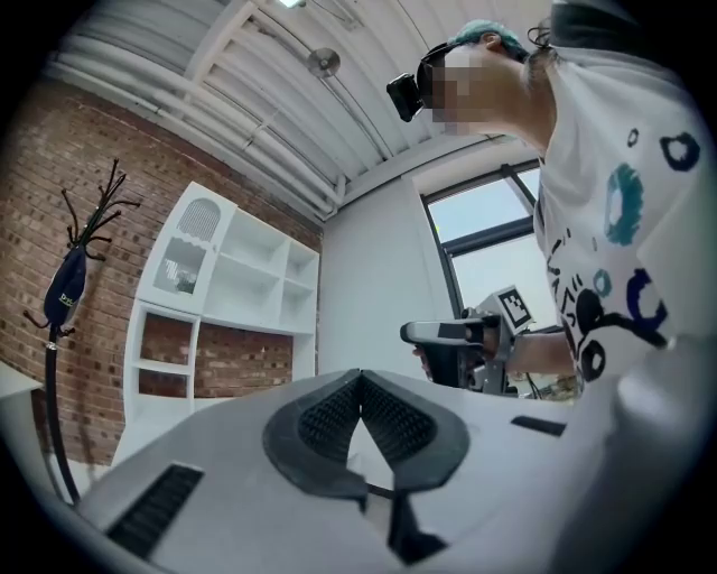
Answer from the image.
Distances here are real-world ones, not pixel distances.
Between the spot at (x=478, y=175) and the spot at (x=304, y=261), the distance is two hundred one centimetres.
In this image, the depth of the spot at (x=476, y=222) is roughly one hundred thirty-two centimetres.
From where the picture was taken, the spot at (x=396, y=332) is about one hundred sixteen centimetres away.
